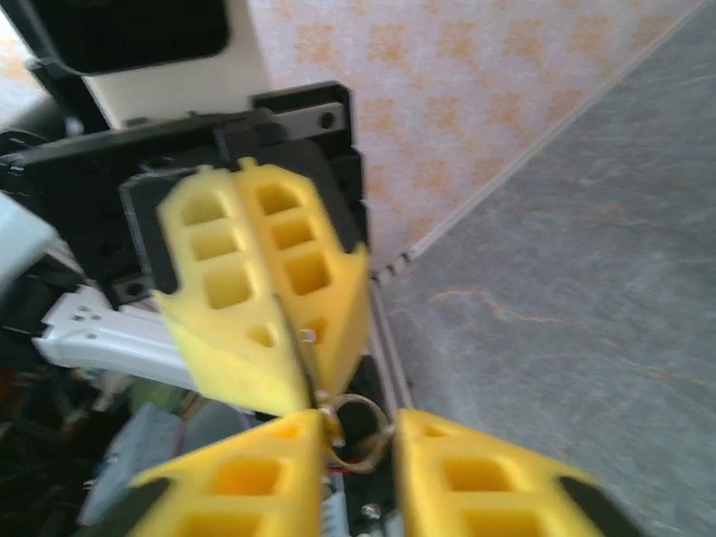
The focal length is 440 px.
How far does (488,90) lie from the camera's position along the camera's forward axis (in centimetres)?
62.1

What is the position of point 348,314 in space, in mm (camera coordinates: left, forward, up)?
(3, 100, -11)

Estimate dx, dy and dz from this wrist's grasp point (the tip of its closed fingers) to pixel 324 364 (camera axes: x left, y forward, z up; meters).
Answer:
(0.008, 0.000, 0.014)

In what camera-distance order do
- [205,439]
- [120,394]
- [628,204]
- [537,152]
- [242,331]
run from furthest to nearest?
[120,394]
[205,439]
[537,152]
[628,204]
[242,331]

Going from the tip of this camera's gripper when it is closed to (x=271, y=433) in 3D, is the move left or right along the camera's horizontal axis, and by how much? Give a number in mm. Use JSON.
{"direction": "left", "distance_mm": 17}

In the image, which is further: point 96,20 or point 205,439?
point 205,439

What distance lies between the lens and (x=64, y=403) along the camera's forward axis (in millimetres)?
2895

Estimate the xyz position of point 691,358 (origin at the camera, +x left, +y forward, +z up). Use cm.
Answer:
(-22.7, 29.9, -6.5)

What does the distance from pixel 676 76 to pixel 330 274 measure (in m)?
0.552

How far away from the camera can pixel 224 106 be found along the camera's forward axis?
0.146 meters

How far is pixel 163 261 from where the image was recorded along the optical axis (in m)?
0.099

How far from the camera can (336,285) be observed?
0.103 meters

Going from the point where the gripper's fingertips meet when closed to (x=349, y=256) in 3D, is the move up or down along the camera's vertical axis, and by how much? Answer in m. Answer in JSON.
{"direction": "up", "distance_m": 0.037}

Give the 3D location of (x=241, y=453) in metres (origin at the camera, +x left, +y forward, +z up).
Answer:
(0.020, 0.071, -0.031)

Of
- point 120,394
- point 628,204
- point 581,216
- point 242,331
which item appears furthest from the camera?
point 120,394

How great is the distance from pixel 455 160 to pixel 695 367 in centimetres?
44.6

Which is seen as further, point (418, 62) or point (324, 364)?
point (418, 62)

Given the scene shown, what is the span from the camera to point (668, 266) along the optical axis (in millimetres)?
350

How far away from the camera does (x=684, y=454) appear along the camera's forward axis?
270mm

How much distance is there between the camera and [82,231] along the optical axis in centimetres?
12.8

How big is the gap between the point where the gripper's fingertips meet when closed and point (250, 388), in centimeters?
2.7

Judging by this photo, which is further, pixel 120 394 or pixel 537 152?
pixel 120 394

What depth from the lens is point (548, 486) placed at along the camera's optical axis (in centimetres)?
6.2

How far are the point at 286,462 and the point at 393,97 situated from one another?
0.603 metres

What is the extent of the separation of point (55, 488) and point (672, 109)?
138.17 inches

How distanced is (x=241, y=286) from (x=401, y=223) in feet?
2.021

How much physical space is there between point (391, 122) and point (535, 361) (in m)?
0.393
